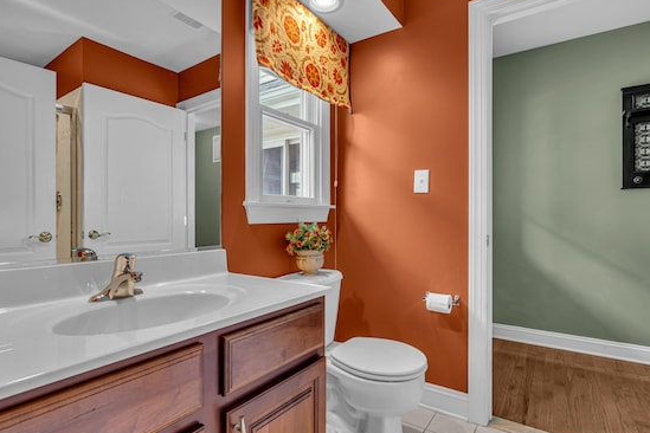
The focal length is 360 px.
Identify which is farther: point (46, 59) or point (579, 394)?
point (579, 394)

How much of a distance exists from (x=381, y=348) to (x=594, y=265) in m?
2.02

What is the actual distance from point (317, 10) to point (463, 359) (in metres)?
1.98

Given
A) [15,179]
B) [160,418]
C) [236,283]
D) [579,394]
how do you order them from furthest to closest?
1. [579,394]
2. [236,283]
3. [15,179]
4. [160,418]

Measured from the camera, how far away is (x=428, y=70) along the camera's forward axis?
1979mm

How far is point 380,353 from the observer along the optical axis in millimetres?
1578

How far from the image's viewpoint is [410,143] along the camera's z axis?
6.69 ft

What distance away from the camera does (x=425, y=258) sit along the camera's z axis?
1.99 m

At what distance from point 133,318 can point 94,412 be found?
467 mm

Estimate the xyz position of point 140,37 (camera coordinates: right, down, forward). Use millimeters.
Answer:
(-618, -599, 1193)

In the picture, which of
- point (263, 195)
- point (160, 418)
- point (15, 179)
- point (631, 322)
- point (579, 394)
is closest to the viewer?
point (160, 418)

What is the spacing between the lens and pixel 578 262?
2730 millimetres

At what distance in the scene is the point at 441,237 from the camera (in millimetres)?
1934

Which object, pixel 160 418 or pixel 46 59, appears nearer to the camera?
pixel 160 418

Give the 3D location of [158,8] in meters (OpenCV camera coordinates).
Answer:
(-0.58, -0.72, 1.25)

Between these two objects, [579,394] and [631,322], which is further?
[631,322]

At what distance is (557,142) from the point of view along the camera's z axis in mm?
2795

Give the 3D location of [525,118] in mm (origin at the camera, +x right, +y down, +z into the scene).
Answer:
(1597, -779, 2917)

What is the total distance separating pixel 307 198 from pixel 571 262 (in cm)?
211

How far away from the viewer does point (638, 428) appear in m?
1.75

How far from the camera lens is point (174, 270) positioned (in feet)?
4.16

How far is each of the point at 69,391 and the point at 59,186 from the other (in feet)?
2.17

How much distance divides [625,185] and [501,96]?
3.62 ft
